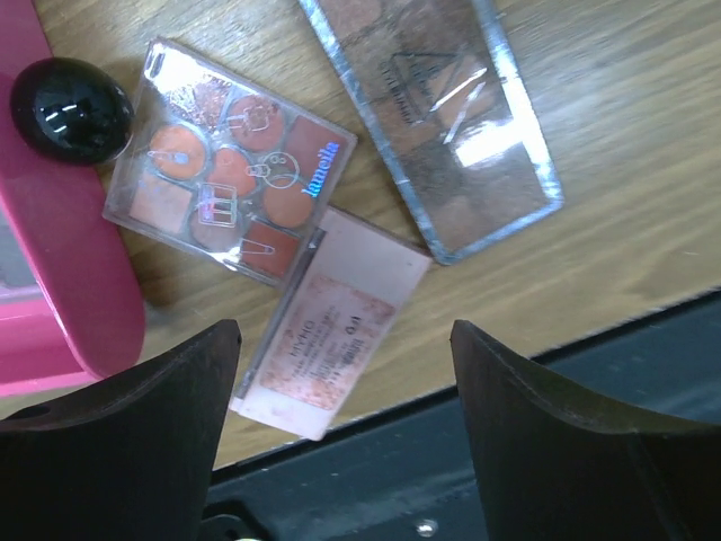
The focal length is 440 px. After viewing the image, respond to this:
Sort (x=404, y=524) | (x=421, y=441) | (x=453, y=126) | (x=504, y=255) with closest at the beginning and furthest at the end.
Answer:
(x=453, y=126), (x=504, y=255), (x=421, y=441), (x=404, y=524)

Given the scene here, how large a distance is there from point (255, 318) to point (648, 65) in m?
0.18

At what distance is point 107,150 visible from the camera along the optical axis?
0.430 feet

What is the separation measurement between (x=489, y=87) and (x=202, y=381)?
5.04 inches

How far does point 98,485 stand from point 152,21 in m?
0.14

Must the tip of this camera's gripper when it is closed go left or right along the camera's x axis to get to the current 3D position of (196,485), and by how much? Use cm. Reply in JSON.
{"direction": "left", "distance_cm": 3.7}

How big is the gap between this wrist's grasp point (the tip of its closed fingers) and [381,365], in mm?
60

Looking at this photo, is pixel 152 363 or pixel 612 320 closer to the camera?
pixel 152 363

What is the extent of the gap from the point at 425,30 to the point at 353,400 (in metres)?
0.16

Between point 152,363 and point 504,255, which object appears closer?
point 152,363

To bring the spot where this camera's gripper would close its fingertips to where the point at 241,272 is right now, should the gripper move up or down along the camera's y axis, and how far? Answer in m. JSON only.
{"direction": "up", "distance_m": 0.020}

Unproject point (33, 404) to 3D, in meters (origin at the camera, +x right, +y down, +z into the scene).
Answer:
(-0.154, 0.060, 0.204)

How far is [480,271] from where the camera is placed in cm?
18.4

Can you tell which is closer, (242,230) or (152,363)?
(152,363)

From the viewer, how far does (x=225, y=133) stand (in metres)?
0.15

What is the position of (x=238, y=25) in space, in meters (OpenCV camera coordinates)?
(-0.041, -0.081, 0.142)

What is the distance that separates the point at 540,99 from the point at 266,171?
0.10 meters

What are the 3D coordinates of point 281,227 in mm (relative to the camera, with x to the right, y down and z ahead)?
(-31, -18, 166)

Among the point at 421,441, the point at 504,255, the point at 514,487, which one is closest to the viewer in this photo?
the point at 514,487

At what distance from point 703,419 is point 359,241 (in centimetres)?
20.3

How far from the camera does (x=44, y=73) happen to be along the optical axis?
11.8cm

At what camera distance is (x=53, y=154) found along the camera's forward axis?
12.5cm

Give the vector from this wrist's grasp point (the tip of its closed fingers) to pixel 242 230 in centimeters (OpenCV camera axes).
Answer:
(-3.9, -3.6, 1.6)

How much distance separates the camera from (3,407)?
8.03 inches

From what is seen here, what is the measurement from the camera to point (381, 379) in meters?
0.21

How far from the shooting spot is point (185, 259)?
0.18 meters

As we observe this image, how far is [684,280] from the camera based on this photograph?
0.19 metres
